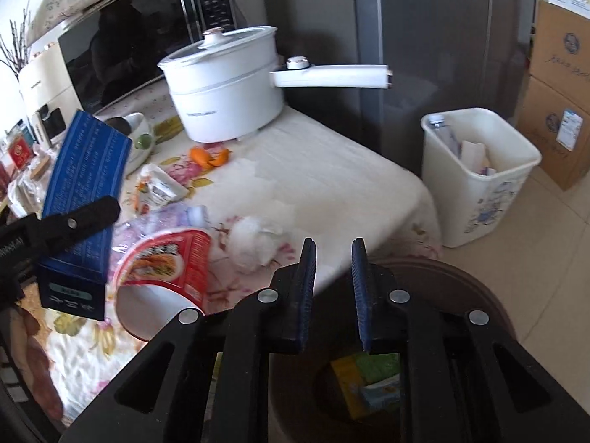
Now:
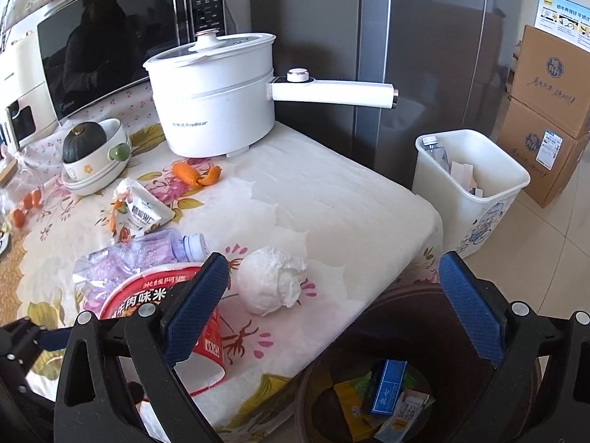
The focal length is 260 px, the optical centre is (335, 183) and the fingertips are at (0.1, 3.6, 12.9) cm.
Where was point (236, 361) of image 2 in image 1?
[220, 311]
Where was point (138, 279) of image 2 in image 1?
[148, 241]
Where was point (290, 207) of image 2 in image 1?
[286, 183]
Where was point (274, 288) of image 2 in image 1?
[252, 248]
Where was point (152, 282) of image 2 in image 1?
[157, 242]
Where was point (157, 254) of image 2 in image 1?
[168, 223]
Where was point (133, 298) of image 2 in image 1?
[141, 254]
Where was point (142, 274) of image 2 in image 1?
[151, 237]
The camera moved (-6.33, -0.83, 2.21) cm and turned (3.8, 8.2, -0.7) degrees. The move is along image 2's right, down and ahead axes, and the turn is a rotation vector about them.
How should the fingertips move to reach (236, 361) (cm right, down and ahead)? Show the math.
Same point in image 1: (220, 311)
Lens distortion: significant, but it mostly cancels in the depth
Without the rotation = (220, 311) rotated by (-3.8, -8.2, 0.7) degrees = (165, 343)
Shift in x = 165 − 236 = -71 px
Pixels from centre = 165 − 335 = -170 px
Depth = (focal length × move right − pixels from centre × move ahead) ÷ shift = (260 × (-6.33) − (-170) × 2.21) ÷ (-71) = (-1645.8 − (-375.7)) ÷ (-71) = -1270.1 ÷ (-71) = 17.9 cm
Right of the camera ≈ -8.9 cm
Down from the camera ≈ 15.9 cm
From the fingertips = (right, down, depth) − fingertips = (-8.9, 15.9, 17.9) − (0.1, 3.6, 12.9) = (-9.0, 12.3, 5.0) cm
Is that point where the fingertips would close? no
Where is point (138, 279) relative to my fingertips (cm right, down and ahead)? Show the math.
Same point in image 1: (148, 241)
Lens distortion: too large to triangulate
Estimated depth ≈ 15.8 cm
Right of the camera ≈ -16.3 cm
Down from the camera ≈ 8.0 cm
From the fingertips = (right, down, depth) − fingertips = (-16.3, 8.0, 15.8) − (0.1, 3.6, 12.9) = (-16.4, 4.4, 2.9) cm
Is that point where the fingertips would close? no
